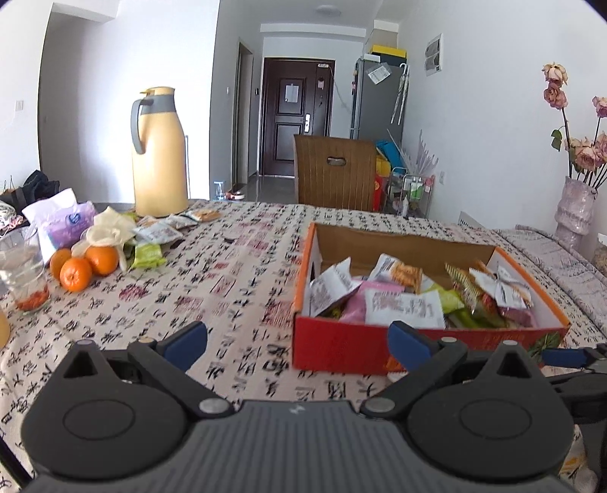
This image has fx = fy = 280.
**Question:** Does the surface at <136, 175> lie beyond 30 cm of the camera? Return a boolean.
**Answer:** True

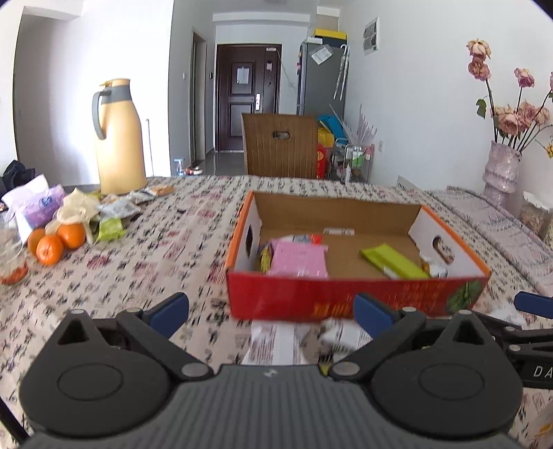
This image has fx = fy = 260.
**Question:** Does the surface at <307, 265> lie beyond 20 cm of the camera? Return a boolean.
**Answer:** True

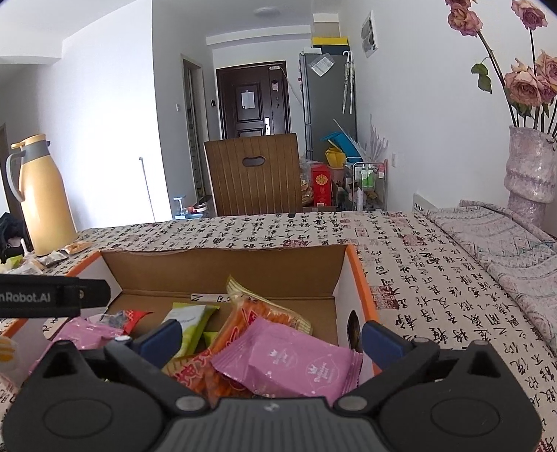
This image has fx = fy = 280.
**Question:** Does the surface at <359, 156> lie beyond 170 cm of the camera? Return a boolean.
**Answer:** True

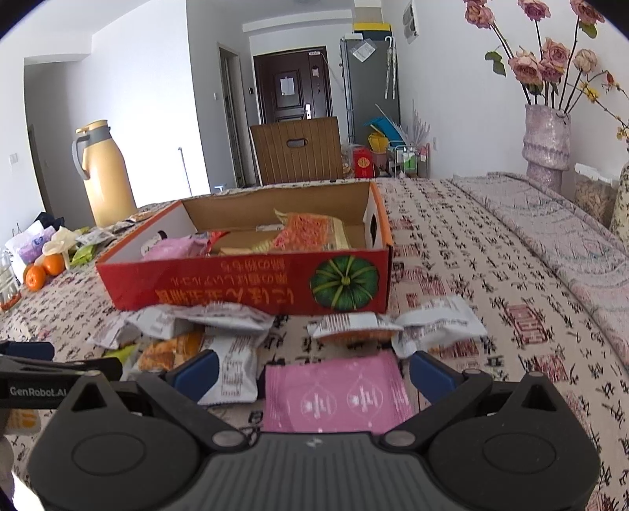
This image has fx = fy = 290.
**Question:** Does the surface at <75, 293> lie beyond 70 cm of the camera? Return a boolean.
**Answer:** False

